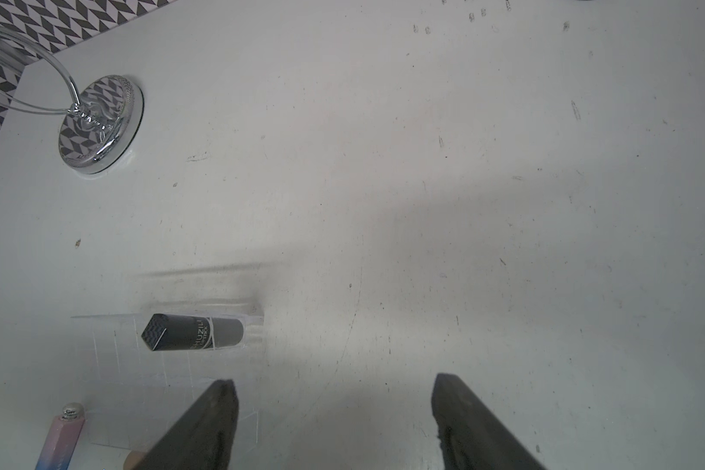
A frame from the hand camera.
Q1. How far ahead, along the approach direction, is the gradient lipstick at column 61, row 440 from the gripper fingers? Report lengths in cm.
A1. 10.1 cm ahead.

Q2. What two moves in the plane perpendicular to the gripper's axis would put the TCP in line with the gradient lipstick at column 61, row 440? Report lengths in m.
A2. You'd move 0.256 m to the left and 0.218 m down.

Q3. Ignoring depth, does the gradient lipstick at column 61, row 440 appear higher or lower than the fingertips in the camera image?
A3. The gradient lipstick at column 61, row 440 is lower in the camera image.

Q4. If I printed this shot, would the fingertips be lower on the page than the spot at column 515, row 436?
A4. No.

